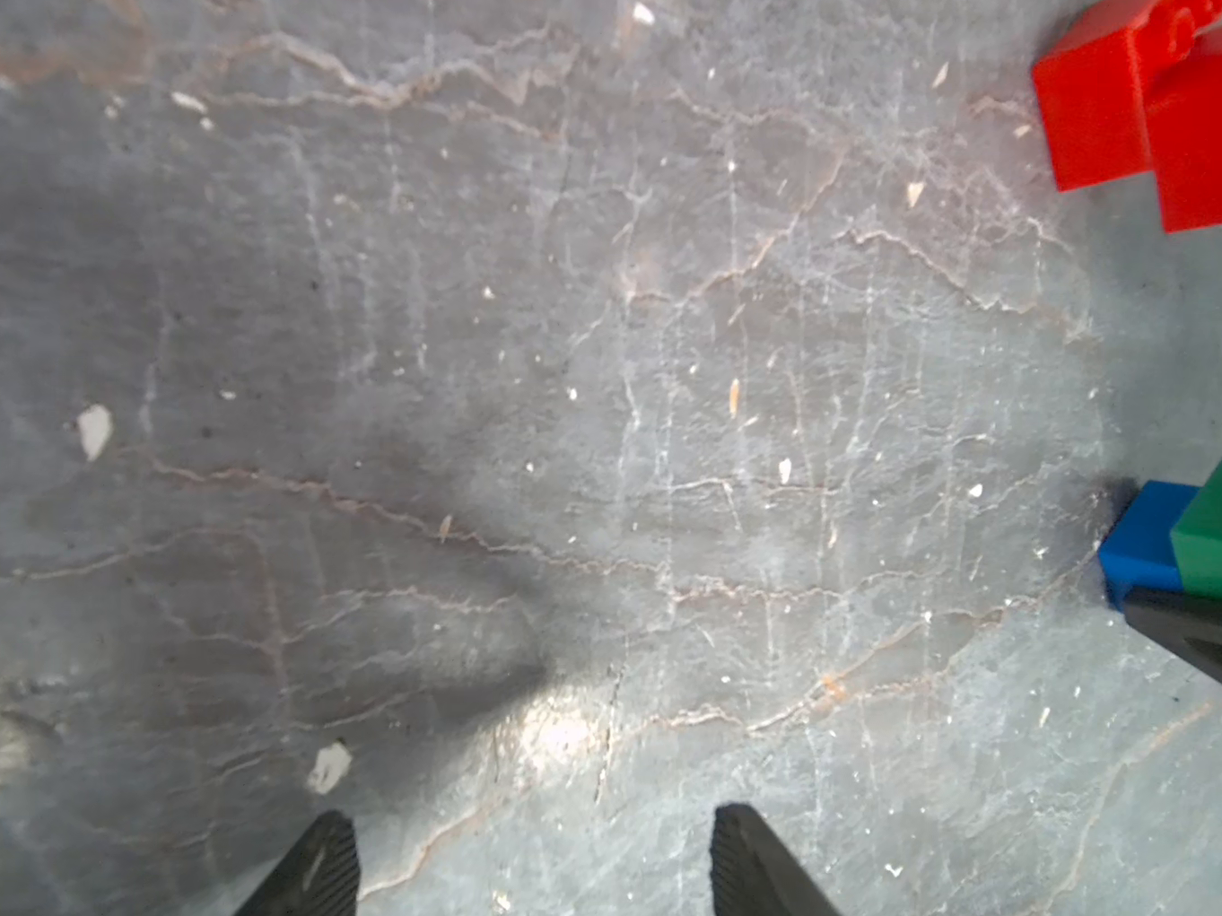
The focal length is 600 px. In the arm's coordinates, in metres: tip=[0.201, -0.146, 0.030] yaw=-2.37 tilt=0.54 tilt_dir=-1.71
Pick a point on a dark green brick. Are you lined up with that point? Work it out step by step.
Dark green brick: pixel (1219, 541)
Going straight down, the gripper lands at: (482, 778)
Offset right in the picture ~ 0.212 m
Offset up in the picture ~ 0.028 m
Picture right, in the arm's axes = (cos(yaw), sin(yaw)) = (cos(-2.37), sin(-2.37)) = (-0.717, -0.697)
Picture up, in the arm's axes = (-sin(yaw), cos(yaw)) = (0.697, -0.717)
Move = offset right * picture right + offset up * picture up = 0.212 * (-0.717, -0.697) + 0.028 * (0.697, -0.717) = (-0.132, -0.168) m
Goal = tip + move = (0.201, -0.146) + (-0.132, -0.168) = (0.069, -0.314) m
Length of the move = sqrt((-0.132)**2 + (-0.168)**2) = 0.214 m
Lined up (within 0.02 m)? 0.214 >= 0.02, so no
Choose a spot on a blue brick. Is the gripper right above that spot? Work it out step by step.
Blue brick: pixel (1136, 556)
Going straight down, the gripper lands at: (482, 778)
Offset right in the picture ~ 0.216 m
Offset up in the picture ~ 0.020 m
Picture right, in the arm's axes = (cos(yaw), sin(yaw)) = (cos(-2.37), sin(-2.37)) = (-0.717, -0.697)
Picture up, in the arm's axes = (-sin(yaw), cos(yaw)) = (0.697, -0.717)
Move = offset right * picture right + offset up * picture up = 0.216 * (-0.717, -0.697) + 0.020 * (0.697, -0.717) = (-0.141, -0.165) m
Goal = tip + move = (0.201, -0.146) + (-0.141, -0.165) = (0.060, -0.311) m
Length of the move = sqrt((-0.141)**2 + (-0.165)**2) = 0.217 m
Lined up (within 0.02 m)? 0.217 >= 0.02, so no
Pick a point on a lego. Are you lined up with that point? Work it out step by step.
Lego: pixel (1214, 97)
Going straight down, the gripper lands at: (482, 778)
Offset right in the picture ~ 0.155 m
Offset up in the picture ~ 0.125 m
Picture right, in the arm's axes = (cos(yaw), sin(yaw)) = (cos(-2.37), sin(-2.37)) = (-0.717, -0.697)
Picture up, in the arm's axes = (-sin(yaw), cos(yaw)) = (0.697, -0.717)
Move = offset right * picture right + offset up * picture up = 0.155 * (-0.717, -0.697) + 0.125 * (0.697, -0.717) = (-0.024, -0.198) m
Goal = tip + move = (0.201, -0.146) + (-0.024, -0.198) = (0.177, -0.344) m
Length of the move = sqrt((-0.024)**2 + (-0.198)**2) = 0.199 m
Lined up (within 0.02 m)? 0.199 >= 0.02, so no
